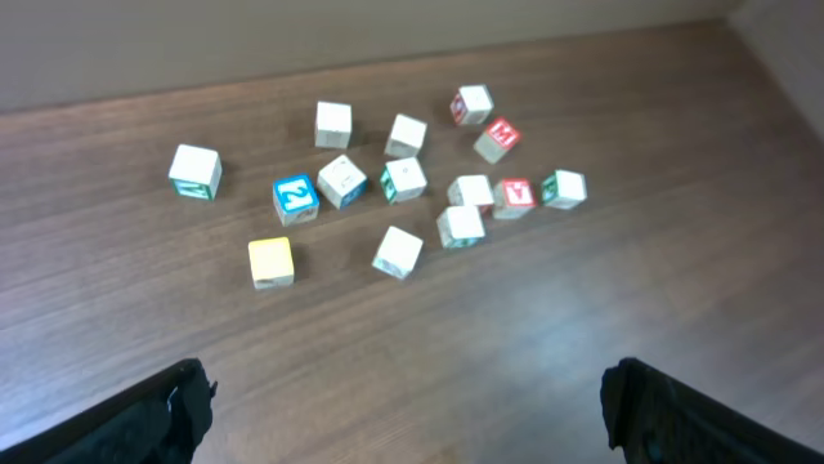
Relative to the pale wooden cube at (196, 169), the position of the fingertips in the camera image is lower.
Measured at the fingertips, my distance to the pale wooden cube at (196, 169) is 11.6 in.
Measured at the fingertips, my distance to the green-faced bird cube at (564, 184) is 14.6 in.
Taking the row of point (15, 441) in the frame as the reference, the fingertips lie above it.
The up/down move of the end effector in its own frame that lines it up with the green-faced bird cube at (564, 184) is 2.8 in down.
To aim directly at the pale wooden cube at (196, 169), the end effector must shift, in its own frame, down.
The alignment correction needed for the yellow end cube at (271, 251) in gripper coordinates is 4.2 in left and 3.1 in down.
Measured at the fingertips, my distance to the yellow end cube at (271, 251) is 9.6 in.
